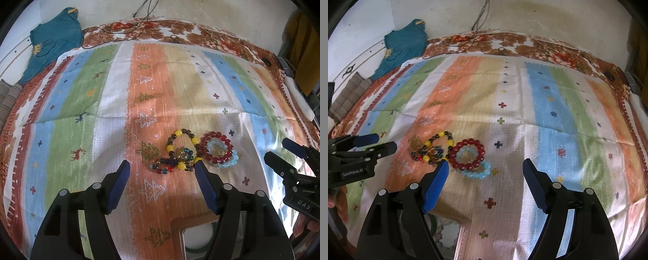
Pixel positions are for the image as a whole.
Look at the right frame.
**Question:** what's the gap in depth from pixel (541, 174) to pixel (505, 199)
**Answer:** I'd say 4 inches.

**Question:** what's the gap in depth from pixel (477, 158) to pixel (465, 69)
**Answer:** I'd say 8 inches.

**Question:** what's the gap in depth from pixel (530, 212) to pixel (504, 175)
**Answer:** I'd say 2 inches.

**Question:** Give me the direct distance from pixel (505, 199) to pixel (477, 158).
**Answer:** Around 3 inches.

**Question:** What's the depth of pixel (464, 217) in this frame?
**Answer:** 7 inches or so.

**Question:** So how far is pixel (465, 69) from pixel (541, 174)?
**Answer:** ~18 inches

